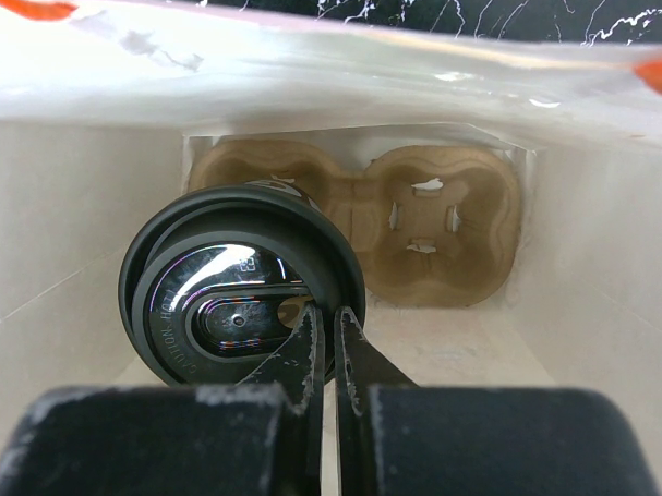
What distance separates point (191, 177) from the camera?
approximately 275 mm
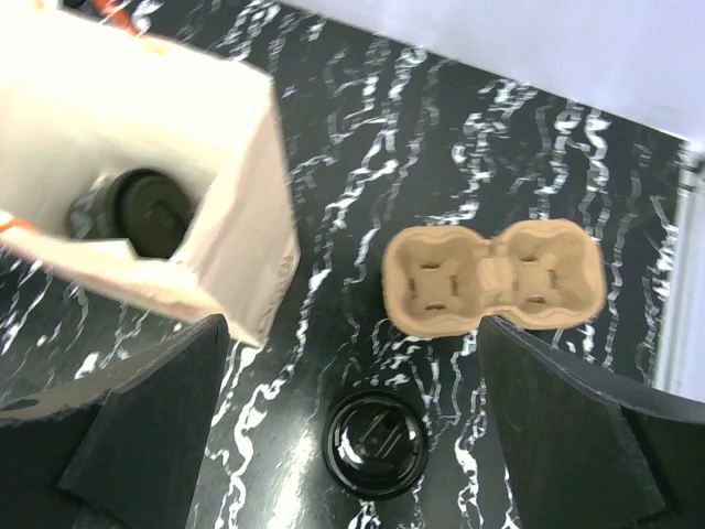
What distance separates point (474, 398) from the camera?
approximately 450 mm
